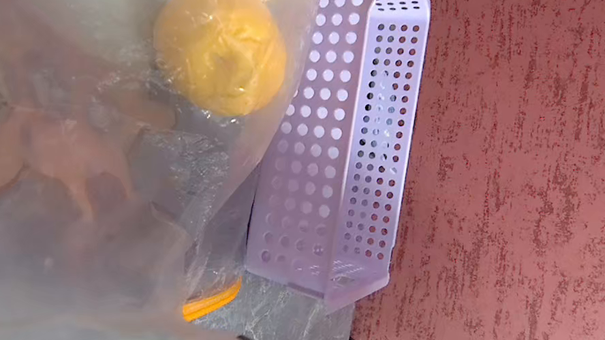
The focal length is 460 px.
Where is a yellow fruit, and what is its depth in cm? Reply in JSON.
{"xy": [219, 43], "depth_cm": 23.6}
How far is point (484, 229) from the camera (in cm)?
77.6
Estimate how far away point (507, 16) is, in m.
0.800
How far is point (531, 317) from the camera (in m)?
0.736
